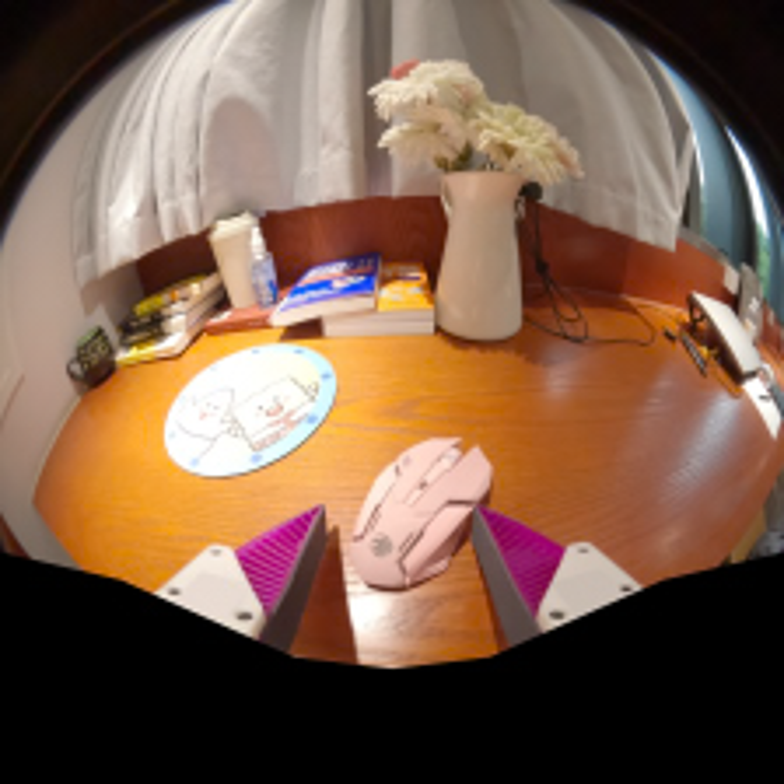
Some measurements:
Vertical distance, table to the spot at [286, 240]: 11.0 centimeters
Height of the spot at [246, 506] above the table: 0.0 centimeters
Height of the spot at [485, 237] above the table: 13.3 centimeters
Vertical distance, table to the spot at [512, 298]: 5.5 centimeters
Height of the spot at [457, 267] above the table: 9.0 centimeters
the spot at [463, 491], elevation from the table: 3.5 centimeters
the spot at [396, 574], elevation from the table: 2.2 centimeters
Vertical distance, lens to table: 20.1 centimeters
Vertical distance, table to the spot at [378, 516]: 3.7 centimeters
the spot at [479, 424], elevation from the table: 0.0 centimeters
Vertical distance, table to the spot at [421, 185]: 19.3 centimeters
